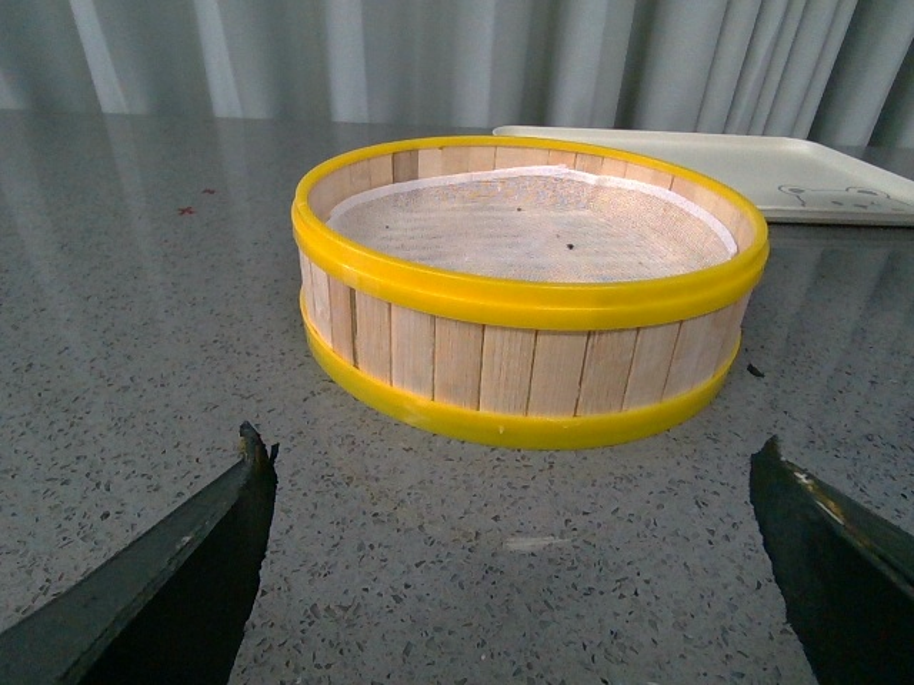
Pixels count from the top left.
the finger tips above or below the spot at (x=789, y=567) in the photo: Above.
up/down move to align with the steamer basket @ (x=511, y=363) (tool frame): Down 3.1 cm.
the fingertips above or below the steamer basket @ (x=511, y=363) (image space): Below.
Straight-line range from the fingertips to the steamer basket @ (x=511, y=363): 9.4 cm.
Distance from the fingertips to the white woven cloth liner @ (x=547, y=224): 25.8 cm.
